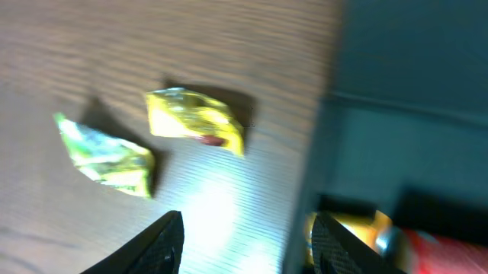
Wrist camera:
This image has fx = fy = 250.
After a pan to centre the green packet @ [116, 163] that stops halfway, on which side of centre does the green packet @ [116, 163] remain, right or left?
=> left
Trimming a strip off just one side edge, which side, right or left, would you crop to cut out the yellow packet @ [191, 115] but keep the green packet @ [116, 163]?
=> right
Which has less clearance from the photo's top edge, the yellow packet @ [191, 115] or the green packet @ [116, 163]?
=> the yellow packet
